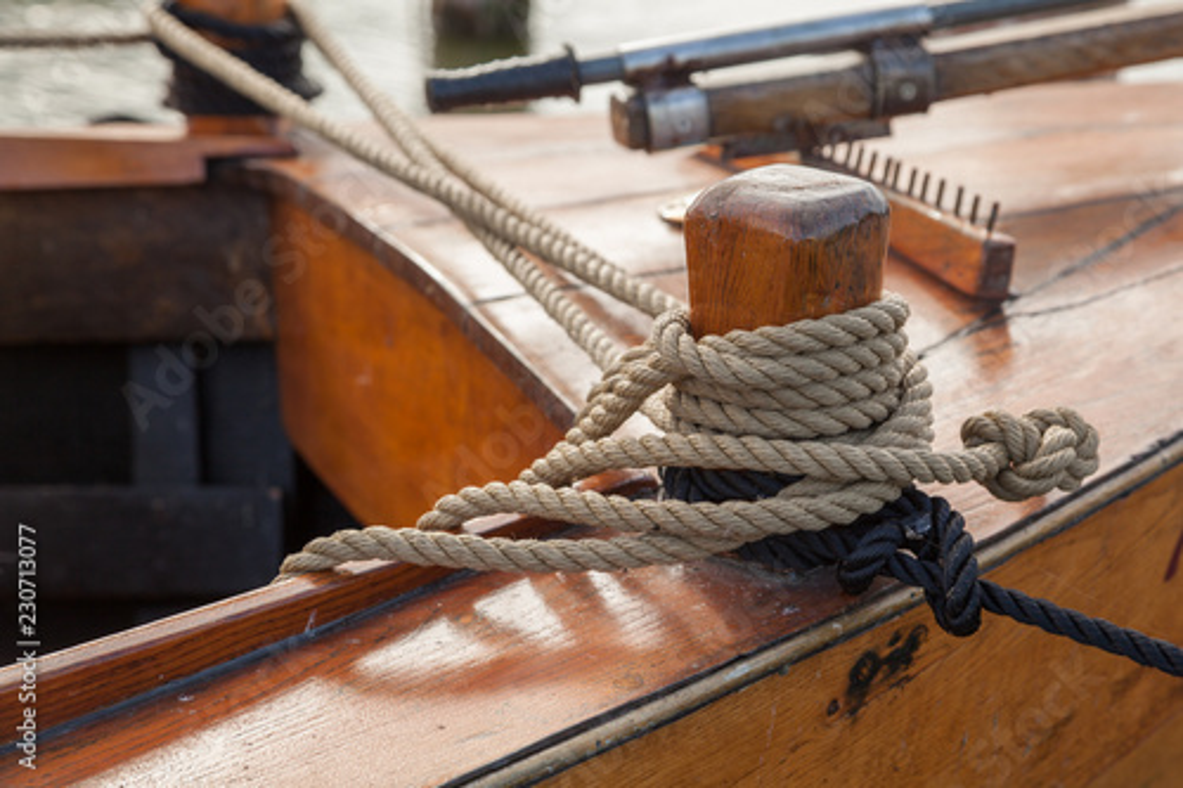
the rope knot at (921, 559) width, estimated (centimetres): 6.4
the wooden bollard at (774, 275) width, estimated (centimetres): 9.3
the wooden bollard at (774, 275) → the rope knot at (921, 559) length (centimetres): 16.3
